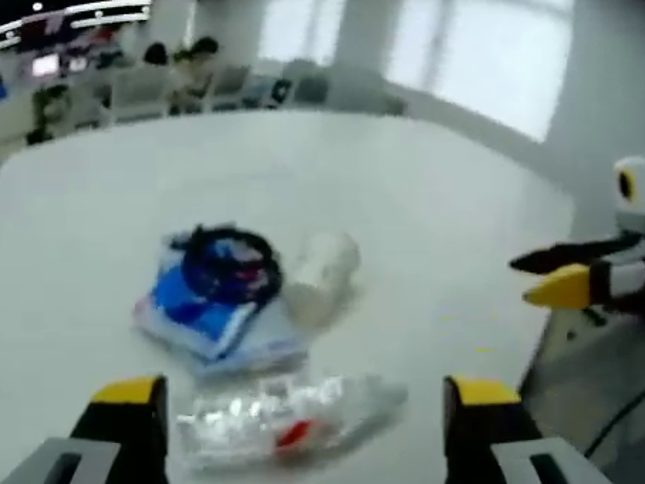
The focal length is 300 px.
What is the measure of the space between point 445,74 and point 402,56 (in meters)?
0.49

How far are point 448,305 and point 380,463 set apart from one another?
229 millimetres

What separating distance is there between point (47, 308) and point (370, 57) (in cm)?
323.9

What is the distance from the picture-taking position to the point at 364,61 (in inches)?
107.58

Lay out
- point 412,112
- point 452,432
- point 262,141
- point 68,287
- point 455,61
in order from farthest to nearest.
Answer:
point 412,112 > point 455,61 > point 262,141 > point 68,287 > point 452,432

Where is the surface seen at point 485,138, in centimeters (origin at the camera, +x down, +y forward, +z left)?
(-84.3, 209.1, -132.1)

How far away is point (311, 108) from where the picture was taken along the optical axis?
2.34m

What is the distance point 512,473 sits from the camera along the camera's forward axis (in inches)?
1.88

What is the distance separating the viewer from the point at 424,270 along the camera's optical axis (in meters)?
0.42

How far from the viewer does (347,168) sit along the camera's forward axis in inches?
28.13

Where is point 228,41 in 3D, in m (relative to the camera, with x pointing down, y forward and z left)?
(-3.587, 4.323, 1.603)

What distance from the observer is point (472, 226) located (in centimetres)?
58.8

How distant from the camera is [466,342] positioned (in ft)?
1.03

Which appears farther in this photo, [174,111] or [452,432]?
[174,111]

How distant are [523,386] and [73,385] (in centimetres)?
48.0

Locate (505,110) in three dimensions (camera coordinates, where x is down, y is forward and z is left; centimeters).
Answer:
(-104.2, 189.3, -144.2)

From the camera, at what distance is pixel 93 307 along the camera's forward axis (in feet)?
0.82

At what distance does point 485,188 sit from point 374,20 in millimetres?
2658

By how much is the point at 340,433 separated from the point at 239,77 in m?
2.87

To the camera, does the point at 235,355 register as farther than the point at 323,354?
No

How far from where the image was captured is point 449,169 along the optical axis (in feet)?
3.05

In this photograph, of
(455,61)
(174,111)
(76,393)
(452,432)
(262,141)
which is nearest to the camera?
(452,432)
